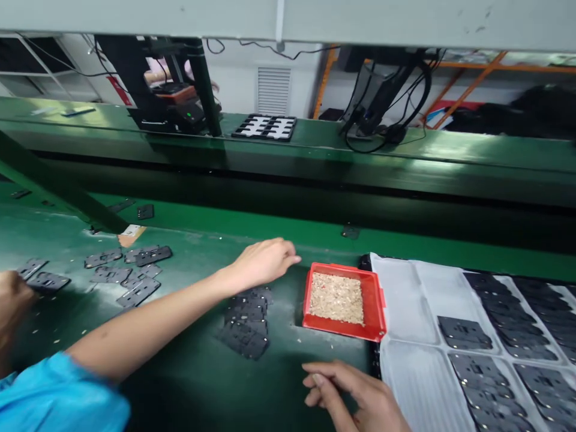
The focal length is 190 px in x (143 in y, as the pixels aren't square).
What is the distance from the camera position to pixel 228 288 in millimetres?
238

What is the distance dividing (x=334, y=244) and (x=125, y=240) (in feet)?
1.699

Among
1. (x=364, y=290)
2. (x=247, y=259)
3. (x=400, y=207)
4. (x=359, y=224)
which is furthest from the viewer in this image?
(x=400, y=207)

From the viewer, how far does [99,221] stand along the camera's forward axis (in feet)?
1.320

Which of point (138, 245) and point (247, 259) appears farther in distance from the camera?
point (138, 245)

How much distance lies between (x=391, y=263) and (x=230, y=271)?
1.147 ft

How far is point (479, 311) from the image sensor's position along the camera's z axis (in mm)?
385

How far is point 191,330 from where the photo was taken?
0.999ft

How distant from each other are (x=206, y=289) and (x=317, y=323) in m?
0.222

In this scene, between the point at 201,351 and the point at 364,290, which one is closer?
the point at 201,351

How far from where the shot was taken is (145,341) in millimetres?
190

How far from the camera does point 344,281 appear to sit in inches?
15.84

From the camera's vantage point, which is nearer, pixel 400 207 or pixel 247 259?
pixel 247 259

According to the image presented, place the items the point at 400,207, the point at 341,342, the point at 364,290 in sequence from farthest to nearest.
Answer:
the point at 400,207
the point at 364,290
the point at 341,342

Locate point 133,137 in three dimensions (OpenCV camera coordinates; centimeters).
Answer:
(-78.1, -52.6, 87.1)

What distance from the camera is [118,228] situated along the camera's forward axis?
1.385ft

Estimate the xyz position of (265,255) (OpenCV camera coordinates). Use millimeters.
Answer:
(-35, 78, 277)

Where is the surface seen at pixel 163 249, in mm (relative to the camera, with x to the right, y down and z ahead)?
(-292, 104, 404)

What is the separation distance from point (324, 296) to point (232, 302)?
0.179 meters

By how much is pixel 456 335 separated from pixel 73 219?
36.11 inches

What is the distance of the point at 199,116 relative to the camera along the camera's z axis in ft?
2.731

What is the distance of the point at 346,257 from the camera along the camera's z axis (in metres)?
0.449

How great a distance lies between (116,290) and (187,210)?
0.285 m
